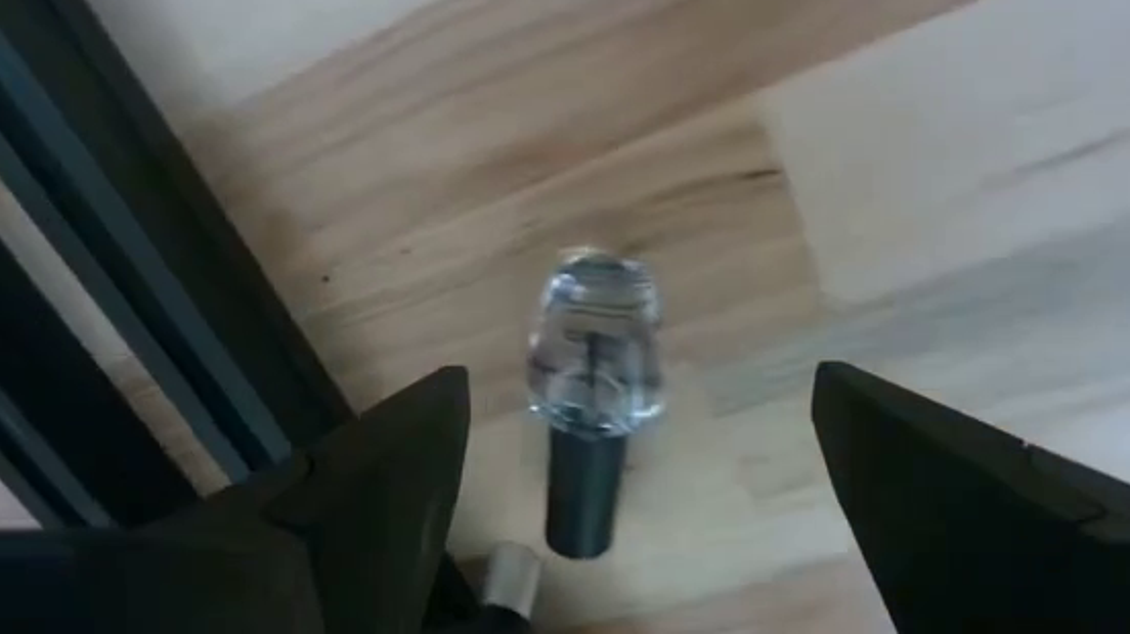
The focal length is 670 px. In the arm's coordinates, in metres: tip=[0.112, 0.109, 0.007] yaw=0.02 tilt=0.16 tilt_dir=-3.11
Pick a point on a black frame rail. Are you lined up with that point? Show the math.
Black frame rail: pixel (119, 273)
Spot straight below the gripper: (661, 321)
Offset right in the picture ≈ -0.114 m
Offset up in the picture ≈ 0.008 m
Picture right, in the arm's axes = (cos(yaw), sin(yaw)) = (cos(0.02), sin(0.02)) = (1.000, 0.020)
Picture up, in the arm's axes = (-sin(yaw), cos(yaw)) = (-0.020, 1.000)
Move = offset right × picture right + offset up × picture up = -0.114 × (1.000, 0.020) + 0.008 × (-0.020, 1.000) = (-0.114, 0.006) m
Goal = tip + move = (0.112, 0.109) + (-0.114, 0.006) = (-0.002, 0.115) m
Distance to move = √((-0.114)² + 0.006²) = 0.114 m
Lined up (within 0.02 m)? 0.114 ≥ 0.02, so no
